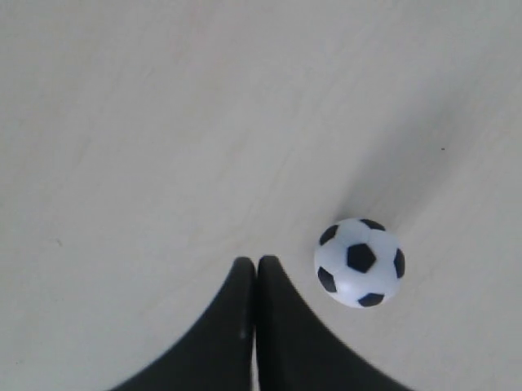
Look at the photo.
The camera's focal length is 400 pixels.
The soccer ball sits 0.15 m from the camera.
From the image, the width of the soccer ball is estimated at 0.03 m.
